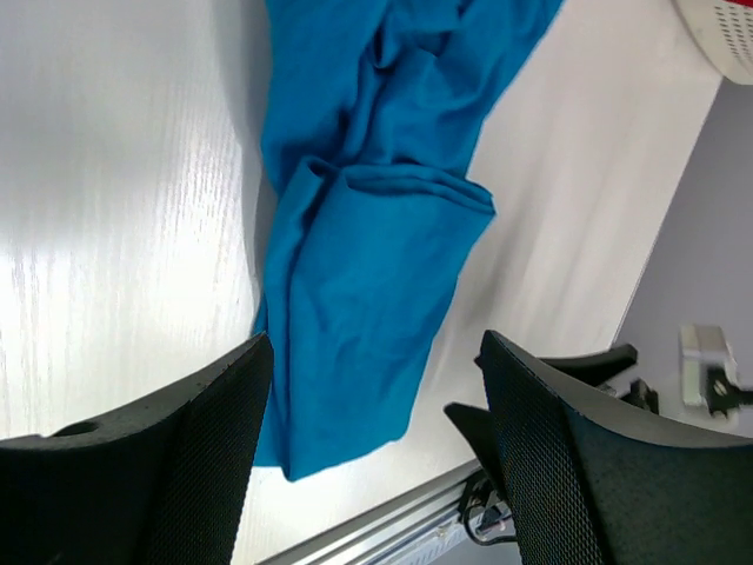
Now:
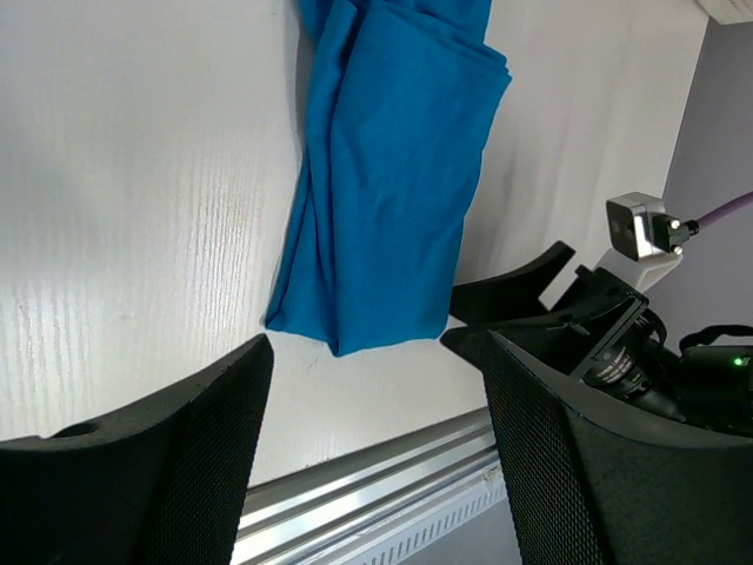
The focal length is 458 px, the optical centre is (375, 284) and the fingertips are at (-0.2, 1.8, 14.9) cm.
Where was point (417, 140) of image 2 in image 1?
[386, 282]
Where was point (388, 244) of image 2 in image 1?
[349, 379]
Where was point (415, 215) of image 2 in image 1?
[380, 349]
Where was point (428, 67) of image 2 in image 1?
[403, 218]
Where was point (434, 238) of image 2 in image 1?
[399, 367]
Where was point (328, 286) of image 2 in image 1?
[282, 421]
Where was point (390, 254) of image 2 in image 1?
[349, 388]
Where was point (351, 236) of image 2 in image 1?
[308, 377]
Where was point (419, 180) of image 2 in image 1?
[386, 316]
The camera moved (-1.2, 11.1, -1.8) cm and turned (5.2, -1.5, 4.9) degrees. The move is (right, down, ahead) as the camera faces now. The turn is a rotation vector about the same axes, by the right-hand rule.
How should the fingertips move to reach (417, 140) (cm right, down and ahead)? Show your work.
Match in image 1: (386, 282)
Lens distortion: small
With the camera's turn undone = (386, 282) rotated by (-5.2, 1.5, -4.9) degrees = (400, 322)
Disparity in y = 322 - 140 = 182 px
Pixels from centre = 322 - 284 = 38 px
Depth = (focal length × move down - pixels from centre × move ahead) / disparity = (458 × 11.1 - 38 × (-1.8)) / 182 = (5083.8 - (-68.4)) / 182 = 5152.2 / 182 = 28.3 cm
Right of the camera = (x - centre x) × depth / focal length = (417 - 375) × 28.3 / 458 = 2.6 cm
Down from the camera = (y - centre y) × depth / focal length = (140 - 284) × 28.3 / 458 = -8.9 cm
Offset = (right, down, depth) - fingertips = (2.6, -8.9, 28.3) - (-0.2, 1.8, 14.9) = (2.8, -10.7, 13.4) cm
Between the fingers? no
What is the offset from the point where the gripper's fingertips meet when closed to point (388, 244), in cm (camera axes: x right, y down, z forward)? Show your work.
Match in image 1: (349, 379)
Lens distortion: small
With the camera's turn undone = (349, 379) rotated by (-5.2, 1.5, -4.9) degrees = (371, 425)
Disparity in y = 425 - 244 = 181 px
Pixels from centre = 425 - 284 = 141 px
Depth = (focal length × move down - pixels from centre × move ahead) / disparity = (458 × 11.1 - 141 × (-1.8)) / 181 = (5083.8 - (-253.8)) / 181 = 5337.6 / 181 = 29.5 cm
Right of the camera = (x - centre x) × depth / focal length = (388 - 375) × 29.5 / 458 = 0.8 cm
Down from the camera = (y - centre y) × depth / focal length = (244 - 284) × 29.5 / 458 = -2.6 cm
Offset = (right, down, depth) - fingertips = (0.8, -2.6, 29.5) - (-0.2, 1.8, 14.9) = (1.0, -4.4, 14.6) cm
Between the fingers? no
